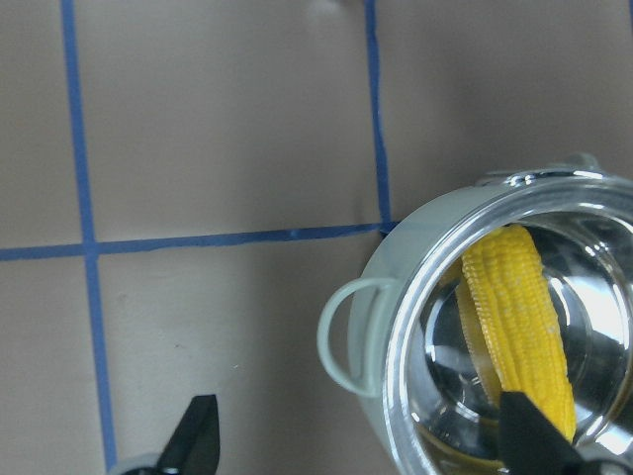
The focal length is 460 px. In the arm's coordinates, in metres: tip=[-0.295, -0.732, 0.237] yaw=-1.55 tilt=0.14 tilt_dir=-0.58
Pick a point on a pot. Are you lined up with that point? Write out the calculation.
Pot: at (456, 437)
Where the gripper would land: (314, 305)
Error right in the picture: about 0.103 m
Error up in the picture: about -0.098 m
Picture right, in the arm's axes = (cos(yaw), sin(yaw)) = (cos(-1.55), sin(-1.55)) = (0.021, -1.000)
Picture up, in the arm's axes = (-sin(yaw), cos(yaw)) = (1.000, 0.021)
Move = error right * picture right + error up * picture up = 0.103 * (0.021, -1.000) + (-0.098) * (1.000, 0.021) = (-0.096, -0.105) m
New position = tip + move = (-0.295, -0.732) + (-0.096, -0.105) = (-0.391, -0.837) m
Length of the move = sqrt((-0.096)^2 + (-0.105)^2) = 0.142 m
Lined up (within 0.02 m)? 0.142 >= 0.02, so no
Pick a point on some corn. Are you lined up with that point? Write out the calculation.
Corn: at (508, 319)
Where the gripper would land: (314, 305)
Error right in the picture: about 0.135 m
Error up in the picture: about -0.004 m
Picture right, in the arm's axes = (cos(yaw), sin(yaw)) = (cos(-1.55), sin(-1.55)) = (0.021, -1.000)
Picture up, in the arm's axes = (-sin(yaw), cos(yaw)) = (1.000, 0.021)
Move = error right * picture right + error up * picture up = 0.135 * (0.021, -1.000) + (-0.004) * (1.000, 0.021) = (-0.001, -0.135) m
New position = tip + move = (-0.295, -0.732) + (-0.001, -0.135) = (-0.296, -0.867) m
Length of the move = sqrt((-0.001)^2 + (-0.135)^2) = 0.135 m
Lined up (within 0.02 m)? 0.135 >= 0.02, so no
